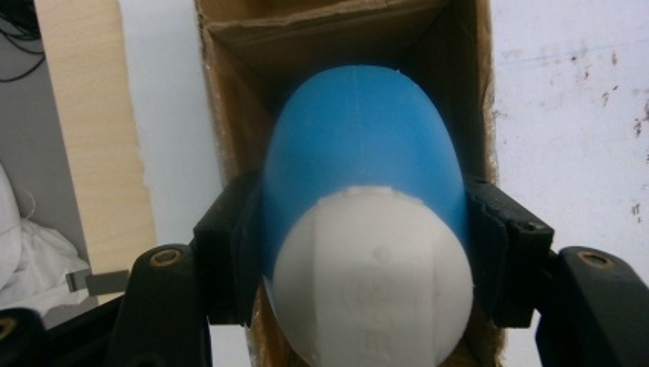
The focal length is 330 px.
- closer to camera (the spot at column 178, row 48 vs the white cap): the white cap
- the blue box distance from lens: no blue box in this image
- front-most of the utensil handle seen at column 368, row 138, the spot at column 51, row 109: utensil handle not visible
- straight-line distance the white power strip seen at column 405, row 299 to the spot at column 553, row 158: no white power strip in this image
- true distance the spot at column 459, row 35 to the spot at column 455, row 116: 1.2 inches
- the bottle seen at column 360, row 153 camera range: 3.1 inches
